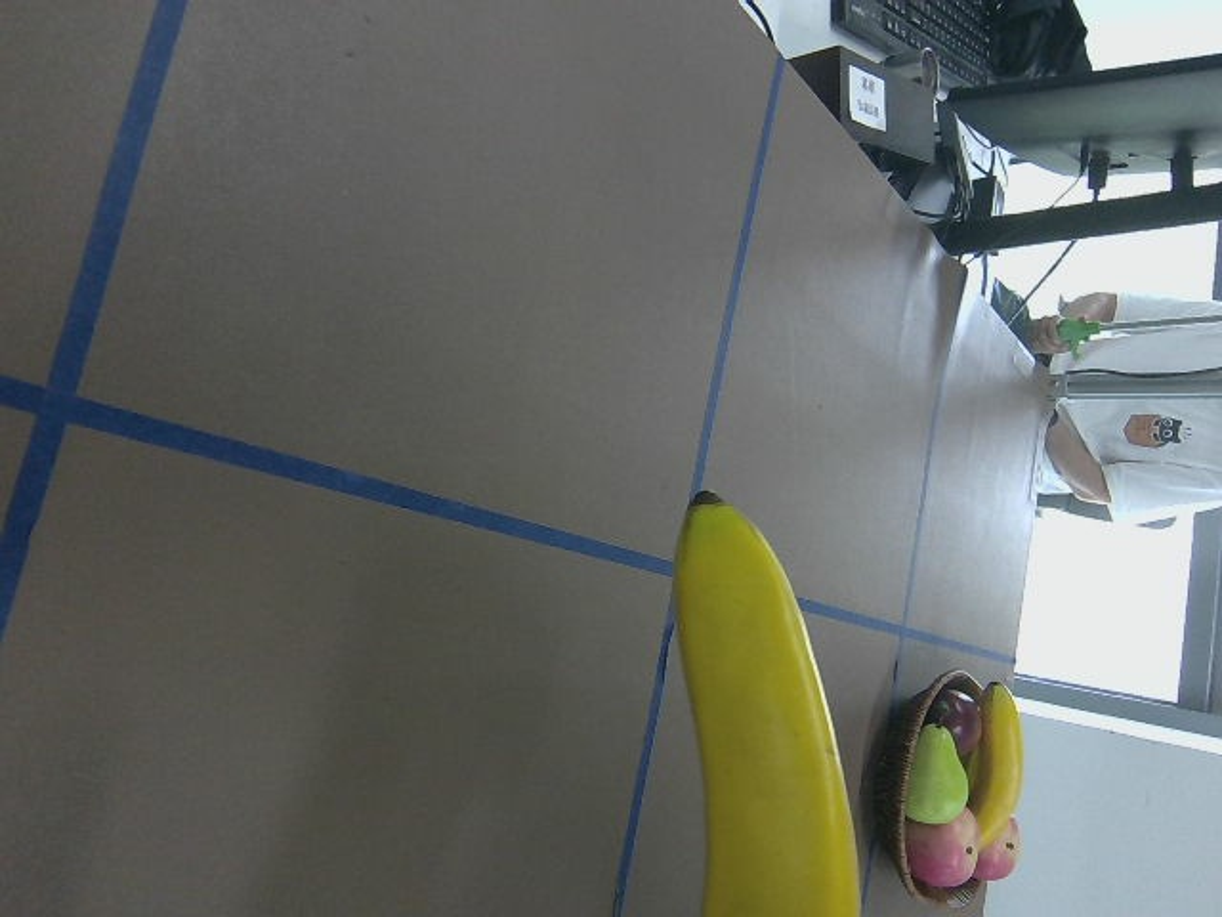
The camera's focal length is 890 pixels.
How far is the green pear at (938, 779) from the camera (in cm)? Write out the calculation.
Real span: about 8.8 cm
Edge pixels: (934, 824), (944, 729)
Span in the image = sqrt((944 - 934)^2 + (824 - 729)^2) = 96 px
Distance = focal length * real span / span in the image = 890 * 8.8 / 96 = 81.6 cm
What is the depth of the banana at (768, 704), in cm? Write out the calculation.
Real span: about 3.3 cm
Edge pixels: (694, 711), (825, 699)
Span in the image = sqrt((825 - 694)^2 + (711 - 699)^2) = 132 px
Distance = focal length * real span / span in the image = 890 * 3.3 / 132 = 22.2 cm
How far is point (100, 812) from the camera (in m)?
0.335
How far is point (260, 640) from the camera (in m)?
0.380
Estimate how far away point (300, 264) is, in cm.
38.5
